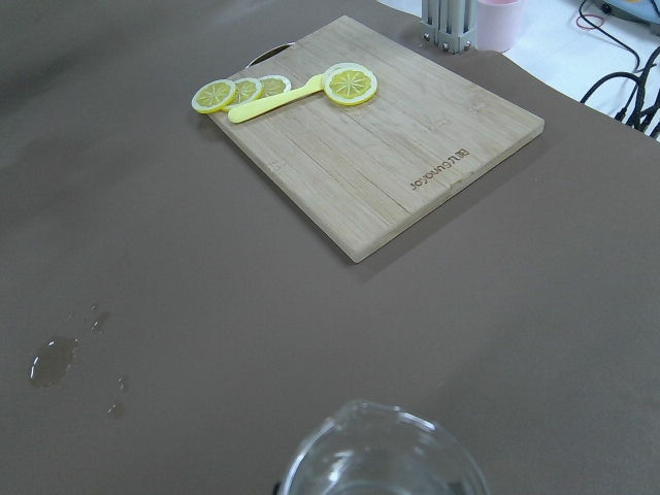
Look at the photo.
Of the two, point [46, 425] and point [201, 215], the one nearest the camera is point [46, 425].
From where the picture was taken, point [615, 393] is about 32.3 centimetres away.
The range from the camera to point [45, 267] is 47.7 centimetres.
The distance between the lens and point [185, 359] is 39.0 centimetres.
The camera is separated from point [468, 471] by 30.6 centimetres.
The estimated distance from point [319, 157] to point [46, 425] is 33.3 centimetres.
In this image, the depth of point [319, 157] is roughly 48.6 centimetres.
